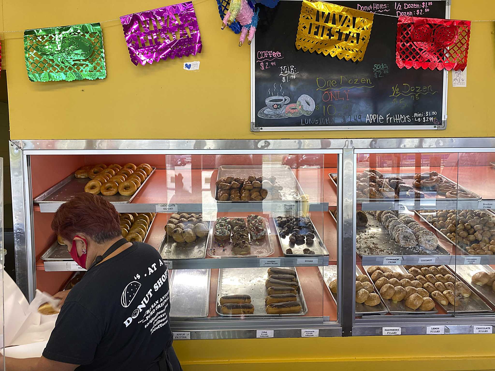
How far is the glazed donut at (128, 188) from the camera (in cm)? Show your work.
Opposite edges: (118, 188), (137, 188)
True size ≈ 14.1 cm
Apparent size = 137 - 118 = 19 px
Focal length ≈ 390 px
Distance = focal length * true size / apparent size = 390 * 14.1 / 19 = 289.4 cm
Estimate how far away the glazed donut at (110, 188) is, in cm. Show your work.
Opposite edges: (100, 188), (118, 188)
True size ≈ 12.8 cm
Apparent size = 118 - 100 = 18 px
Distance = focal length * true size / apparent size = 390 * 12.8 / 18 = 277.3 cm
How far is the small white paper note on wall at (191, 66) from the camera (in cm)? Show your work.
Opposite edges: (183, 66), (199, 65)
True size ≈ 10.5 cm
Apparent size = sqrt((199 - 183)^2 + (66 - 65)^2) = 16 px
Distance = focal length * true size / apparent size = 390 * 10.5 / 16 = 255.9 cm
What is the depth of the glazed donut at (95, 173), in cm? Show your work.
Opposite edges: (88, 177), (101, 167)
True size ≈ 13.4 cm
Apparent size = sqrt((101 - 88)^2 + (177 - 167)^2) = 16 px
Distance = focal length * true size / apparent size = 390 * 13.4 / 16 = 326.6 cm
